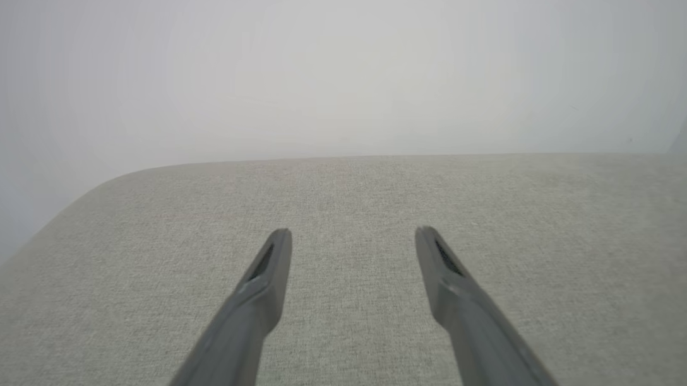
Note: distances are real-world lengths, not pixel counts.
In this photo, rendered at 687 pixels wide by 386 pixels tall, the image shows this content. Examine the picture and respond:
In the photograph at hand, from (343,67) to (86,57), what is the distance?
0.404 metres

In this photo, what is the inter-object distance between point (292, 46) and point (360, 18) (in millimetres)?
114

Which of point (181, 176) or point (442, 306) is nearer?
point (442, 306)

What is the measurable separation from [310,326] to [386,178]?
196 millimetres

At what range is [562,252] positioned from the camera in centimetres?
23.6

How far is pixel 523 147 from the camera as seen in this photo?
0.600 metres

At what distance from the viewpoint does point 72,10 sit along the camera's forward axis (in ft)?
1.484

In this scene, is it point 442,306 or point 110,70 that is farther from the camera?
point 110,70

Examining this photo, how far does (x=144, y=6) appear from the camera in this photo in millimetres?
454

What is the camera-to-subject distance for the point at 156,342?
20.0cm

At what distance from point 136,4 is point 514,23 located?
1.874 feet

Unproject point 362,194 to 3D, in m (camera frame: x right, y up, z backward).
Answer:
(0.020, -0.001, -0.324)

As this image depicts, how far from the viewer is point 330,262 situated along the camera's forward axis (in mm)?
243

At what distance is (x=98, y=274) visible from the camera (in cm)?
25.8

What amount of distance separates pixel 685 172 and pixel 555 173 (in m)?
0.170

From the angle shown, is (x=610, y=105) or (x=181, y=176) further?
(x=610, y=105)

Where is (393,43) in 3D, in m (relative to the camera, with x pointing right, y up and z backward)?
(0.079, 0.239, -0.495)

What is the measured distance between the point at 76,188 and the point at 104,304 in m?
0.535

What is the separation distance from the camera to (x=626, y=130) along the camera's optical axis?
1.944 feet

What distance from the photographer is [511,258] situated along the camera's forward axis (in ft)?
0.767

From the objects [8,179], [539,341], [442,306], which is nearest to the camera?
[442,306]

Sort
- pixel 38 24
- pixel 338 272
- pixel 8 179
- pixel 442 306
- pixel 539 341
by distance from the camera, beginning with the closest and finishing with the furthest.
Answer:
pixel 442 306 < pixel 539 341 < pixel 338 272 < pixel 38 24 < pixel 8 179

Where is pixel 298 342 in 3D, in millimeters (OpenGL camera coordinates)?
(-27, -90, -191)
